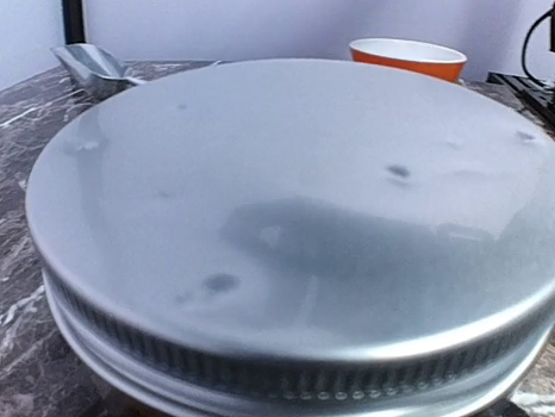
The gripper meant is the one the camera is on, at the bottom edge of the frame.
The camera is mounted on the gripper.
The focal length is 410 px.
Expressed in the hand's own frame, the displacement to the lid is 1 millimetre to the right, 64 millimetres up and 28 millimetres back.
